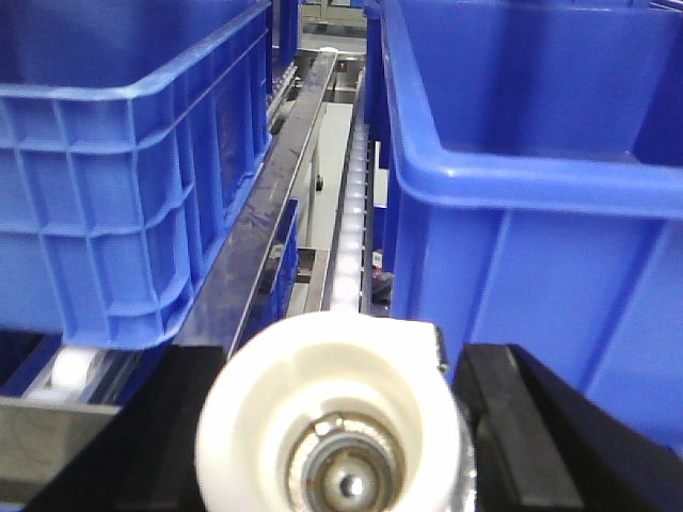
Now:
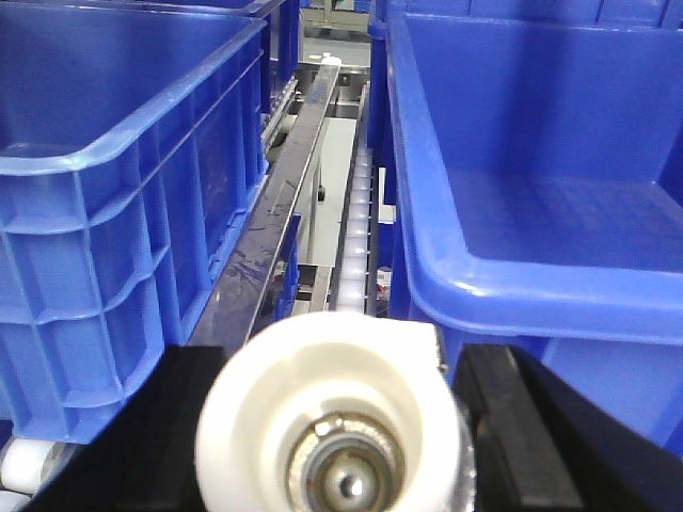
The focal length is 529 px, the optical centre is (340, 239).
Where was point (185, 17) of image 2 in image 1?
[194, 0]
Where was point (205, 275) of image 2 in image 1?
[221, 222]
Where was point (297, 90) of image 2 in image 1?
[296, 75]
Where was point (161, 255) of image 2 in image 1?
[188, 189]
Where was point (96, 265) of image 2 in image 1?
[140, 186]
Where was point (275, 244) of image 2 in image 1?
[281, 201]
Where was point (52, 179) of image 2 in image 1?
[108, 107]
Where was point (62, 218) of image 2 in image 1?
[115, 141]
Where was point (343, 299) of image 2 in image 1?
[343, 247]
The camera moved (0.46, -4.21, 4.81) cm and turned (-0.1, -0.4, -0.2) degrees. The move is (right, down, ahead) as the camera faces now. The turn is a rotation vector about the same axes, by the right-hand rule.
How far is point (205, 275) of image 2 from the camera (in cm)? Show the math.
Match in image 1: (221, 222)
Lens distortion: small
Without the rotation = (221, 222) rotated by (0.1, 0.4, 0.2) degrees = (225, 221)
Parallax in y = 221 - 275 = -54 px
Pixels from centre = 221 - 239 = -18 px
Depth = (focal length * move down - pixels from centre * move ahead) / parallax = (529 * (-4.21) - (-18) * 4.81) / (-54) = (-2227.09 - (-86.58)) / (-54) = -2140.51 / (-54) = 39.6 cm
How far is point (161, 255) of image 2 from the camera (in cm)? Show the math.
Match in image 1: (188, 189)
Lens distortion: small
Without the rotation = (188, 189) rotated by (0.1, 0.4, 0.2) degrees = (192, 188)
Parallax in y = 188 - 255 = -67 px
Pixels from centre = 188 - 239 = -51 px
Depth = (focal length * move down - pixels from centre * move ahead) / parallax = (529 * (-4.21) - (-51) * 4.81) / (-67) = (-2227.09 - (-245.31)) / (-67) = -1981.78 / (-67) = 29.6 cm
